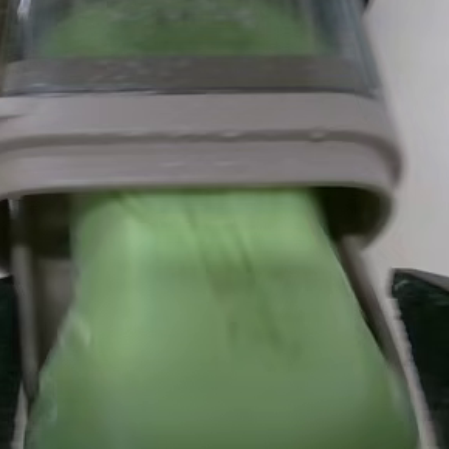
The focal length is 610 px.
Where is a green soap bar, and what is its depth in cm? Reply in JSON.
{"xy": [220, 434], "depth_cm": 7.1}
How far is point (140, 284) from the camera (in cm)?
7.7
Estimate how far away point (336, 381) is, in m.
0.075
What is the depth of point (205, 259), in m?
0.079
